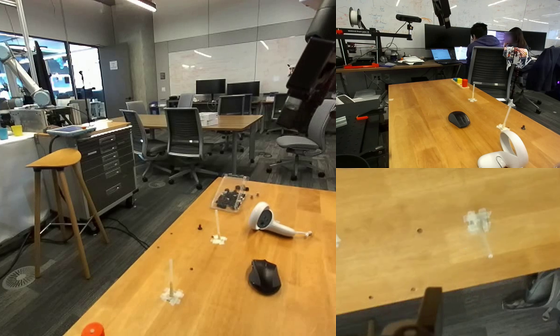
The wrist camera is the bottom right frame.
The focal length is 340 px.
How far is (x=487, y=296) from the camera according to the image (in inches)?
66.93

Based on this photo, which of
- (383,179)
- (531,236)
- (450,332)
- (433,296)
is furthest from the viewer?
(450,332)

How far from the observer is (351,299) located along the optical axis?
648 millimetres

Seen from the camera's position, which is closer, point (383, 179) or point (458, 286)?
point (383, 179)

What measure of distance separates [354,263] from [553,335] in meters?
1.63

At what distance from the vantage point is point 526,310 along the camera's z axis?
1795 mm

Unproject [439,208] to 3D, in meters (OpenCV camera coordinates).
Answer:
(-0.013, -0.070, 0.558)

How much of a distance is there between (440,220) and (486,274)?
0.15 meters

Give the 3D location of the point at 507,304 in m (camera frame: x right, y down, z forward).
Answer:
(0.300, 0.266, 1.711)

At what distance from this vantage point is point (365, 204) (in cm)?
53.8

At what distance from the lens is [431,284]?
65.1 cm

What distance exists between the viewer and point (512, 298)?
1.73 meters

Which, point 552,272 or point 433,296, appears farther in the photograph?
point 552,272

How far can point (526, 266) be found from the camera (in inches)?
25.82

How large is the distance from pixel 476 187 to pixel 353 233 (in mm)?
209

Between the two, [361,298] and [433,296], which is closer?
[433,296]

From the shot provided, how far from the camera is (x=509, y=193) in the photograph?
557 mm

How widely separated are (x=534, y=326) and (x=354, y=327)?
0.96 metres

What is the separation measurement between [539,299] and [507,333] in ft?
1.33

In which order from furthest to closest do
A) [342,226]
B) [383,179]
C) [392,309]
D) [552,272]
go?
[392,309] > [552,272] > [342,226] > [383,179]

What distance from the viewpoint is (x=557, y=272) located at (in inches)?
55.37

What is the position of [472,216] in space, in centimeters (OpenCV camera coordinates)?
(4.1, -6.0, 57.3)

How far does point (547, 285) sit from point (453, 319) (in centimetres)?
54.5
